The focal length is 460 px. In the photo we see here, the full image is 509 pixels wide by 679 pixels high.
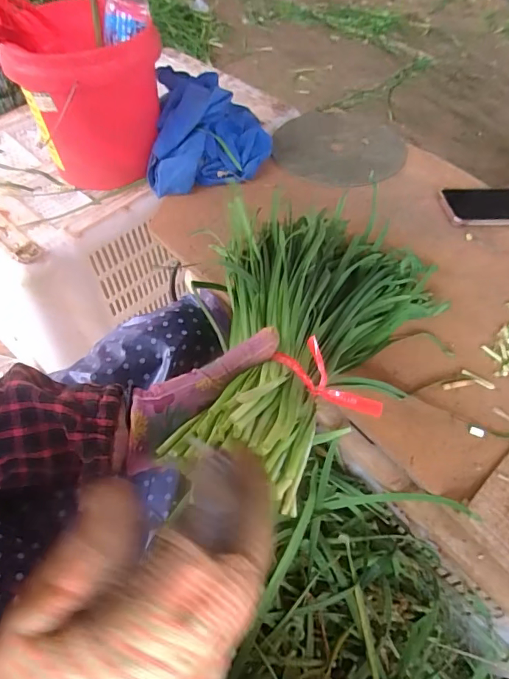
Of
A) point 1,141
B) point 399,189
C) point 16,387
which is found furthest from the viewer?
point 1,141

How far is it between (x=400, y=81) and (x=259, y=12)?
34.51 inches

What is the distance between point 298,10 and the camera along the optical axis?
7.010 ft

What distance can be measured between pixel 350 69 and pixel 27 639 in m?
2.026

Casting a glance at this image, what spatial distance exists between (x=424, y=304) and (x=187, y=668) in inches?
18.19

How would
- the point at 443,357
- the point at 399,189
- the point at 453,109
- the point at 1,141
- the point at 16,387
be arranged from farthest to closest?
the point at 453,109, the point at 1,141, the point at 399,189, the point at 443,357, the point at 16,387

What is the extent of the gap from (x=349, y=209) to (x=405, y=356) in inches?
10.44

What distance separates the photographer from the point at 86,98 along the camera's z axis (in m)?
0.575

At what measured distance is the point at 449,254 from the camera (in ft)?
2.007

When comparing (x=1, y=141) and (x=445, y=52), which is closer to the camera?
(x=1, y=141)

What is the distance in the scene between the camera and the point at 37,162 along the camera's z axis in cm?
75.1

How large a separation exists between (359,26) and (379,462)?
7.362 ft

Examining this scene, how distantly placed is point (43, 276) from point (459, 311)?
0.535 m

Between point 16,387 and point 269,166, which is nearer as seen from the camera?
point 16,387

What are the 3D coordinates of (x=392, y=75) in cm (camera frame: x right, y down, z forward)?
(53.8, -103.2, 181.3)

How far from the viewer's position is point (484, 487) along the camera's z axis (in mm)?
416

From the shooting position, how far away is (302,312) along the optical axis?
0.402 meters

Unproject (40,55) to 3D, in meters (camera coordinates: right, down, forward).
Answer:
(-0.259, -0.343, 0.544)

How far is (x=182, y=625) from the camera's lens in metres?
0.163

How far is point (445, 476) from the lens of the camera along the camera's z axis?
16.73 inches

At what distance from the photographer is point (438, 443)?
44.3 cm

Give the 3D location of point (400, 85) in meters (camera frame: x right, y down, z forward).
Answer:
(0.549, -0.952, 1.742)

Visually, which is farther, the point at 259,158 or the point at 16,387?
the point at 259,158
